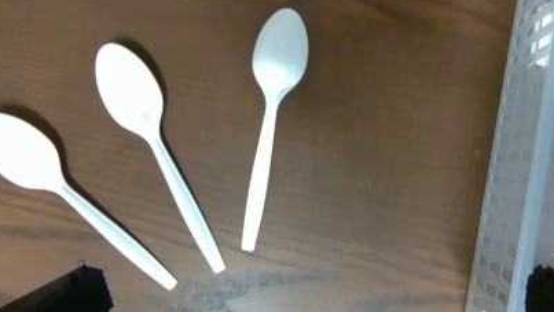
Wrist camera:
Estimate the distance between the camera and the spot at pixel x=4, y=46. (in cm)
~32.3 cm
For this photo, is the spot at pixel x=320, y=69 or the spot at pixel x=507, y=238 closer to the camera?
The spot at pixel x=507, y=238
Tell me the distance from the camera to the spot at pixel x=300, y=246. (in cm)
~30.7 cm
